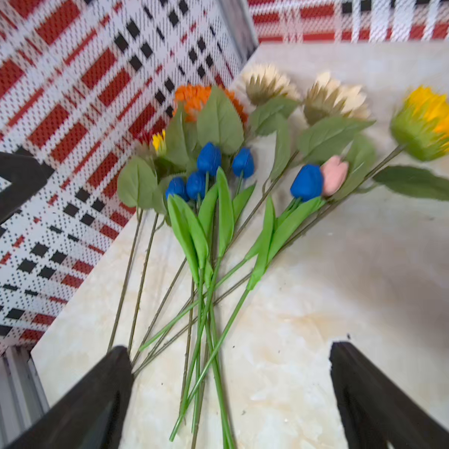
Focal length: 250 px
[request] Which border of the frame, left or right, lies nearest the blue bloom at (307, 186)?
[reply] right
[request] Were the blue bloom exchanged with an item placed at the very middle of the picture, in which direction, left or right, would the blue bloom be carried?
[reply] left
